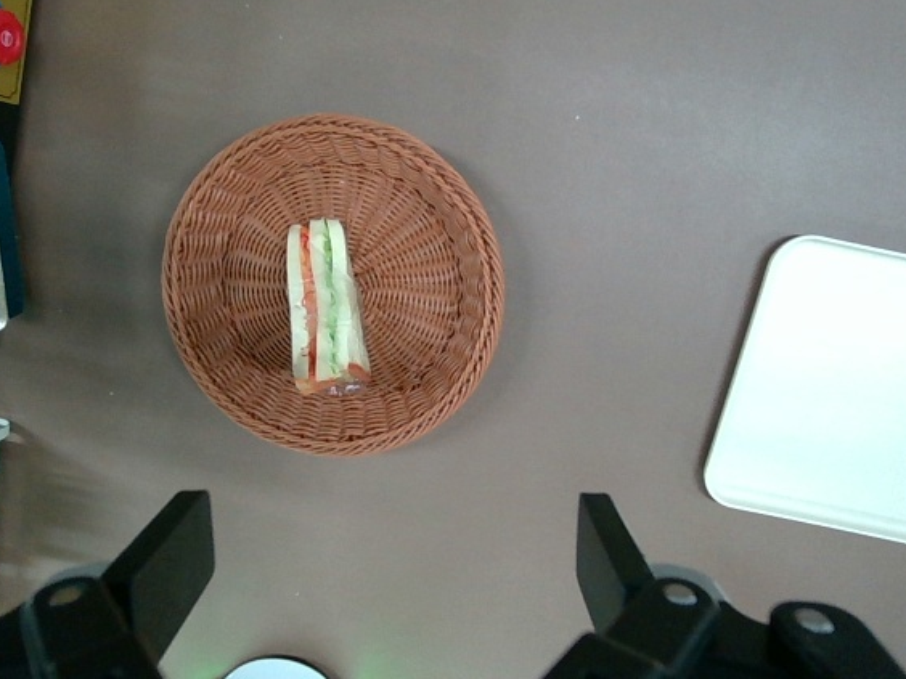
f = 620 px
Input: distance camera the sandwich
[A] 17 centimetres
[B] 49 centimetres
[C] 29 centimetres
Output: [B] 49 centimetres
Input: For my lab report, what is the width of the round reddish-brown basket?
[A] 29 centimetres
[B] 7 centimetres
[C] 3 centimetres
[D] 14 centimetres
Output: [A] 29 centimetres
Input: If I'm looking through this camera, how far away is the round reddish-brown basket?
[A] 55 centimetres
[B] 108 centimetres
Output: [A] 55 centimetres
Input: Where along the depth axis is the cream tray, counting from the camera?
[A] 57 centimetres
[B] 39 centimetres
Output: [A] 57 centimetres
